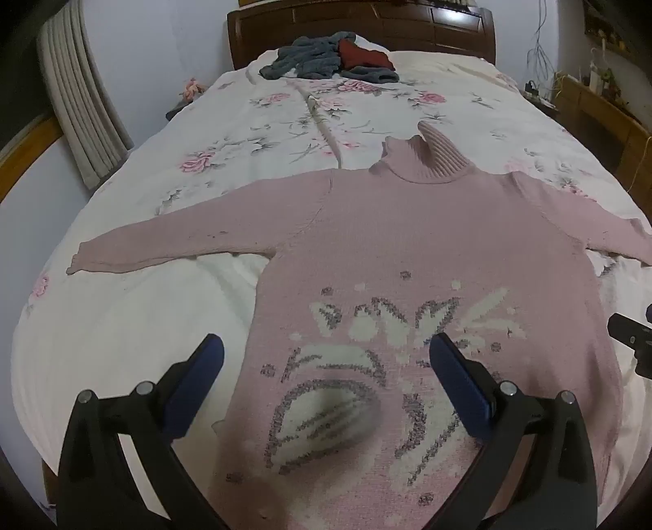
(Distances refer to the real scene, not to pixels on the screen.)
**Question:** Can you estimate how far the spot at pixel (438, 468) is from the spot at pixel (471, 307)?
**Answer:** 156 millimetres.

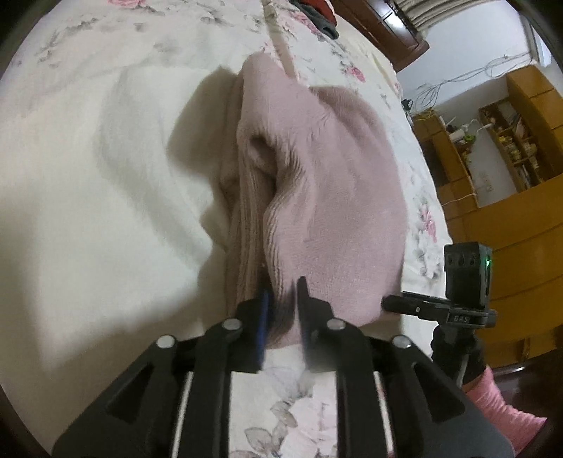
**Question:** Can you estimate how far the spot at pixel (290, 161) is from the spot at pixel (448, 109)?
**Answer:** 2637 millimetres.

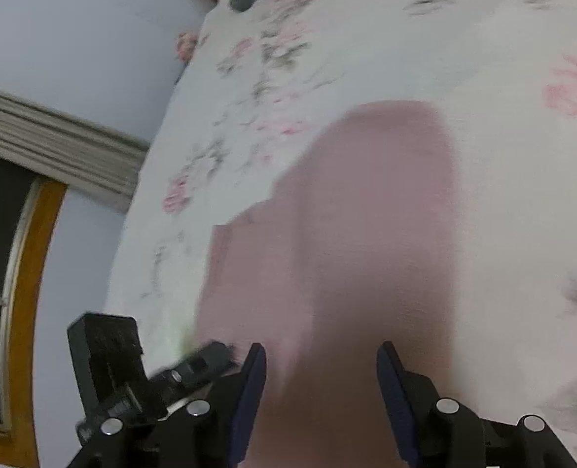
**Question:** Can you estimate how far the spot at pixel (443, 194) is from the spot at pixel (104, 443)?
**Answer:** 235 millimetres.

